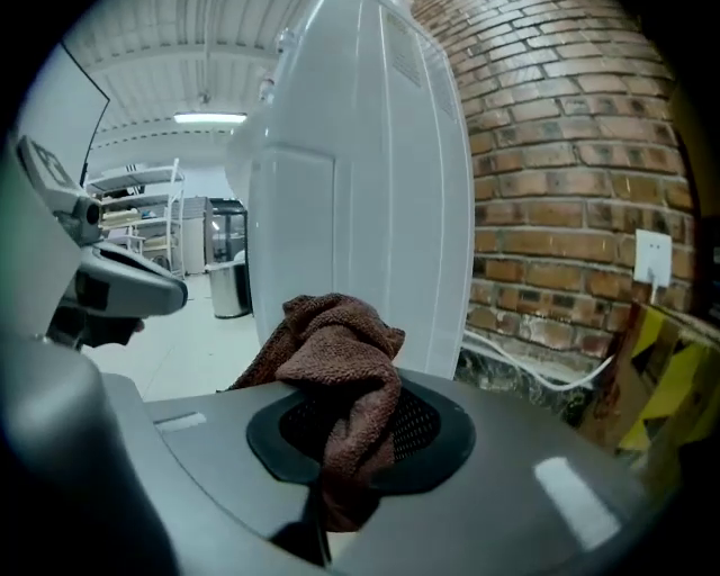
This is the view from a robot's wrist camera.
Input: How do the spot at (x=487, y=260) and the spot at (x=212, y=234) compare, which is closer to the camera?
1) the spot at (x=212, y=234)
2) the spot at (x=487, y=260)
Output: 2
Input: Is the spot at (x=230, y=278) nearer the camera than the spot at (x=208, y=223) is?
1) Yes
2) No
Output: 1
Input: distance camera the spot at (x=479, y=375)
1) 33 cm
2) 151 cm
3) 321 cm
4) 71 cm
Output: 1
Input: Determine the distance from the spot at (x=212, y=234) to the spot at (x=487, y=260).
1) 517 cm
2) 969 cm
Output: 1
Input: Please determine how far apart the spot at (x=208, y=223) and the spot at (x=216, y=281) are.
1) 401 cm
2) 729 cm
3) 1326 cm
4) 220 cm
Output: 1
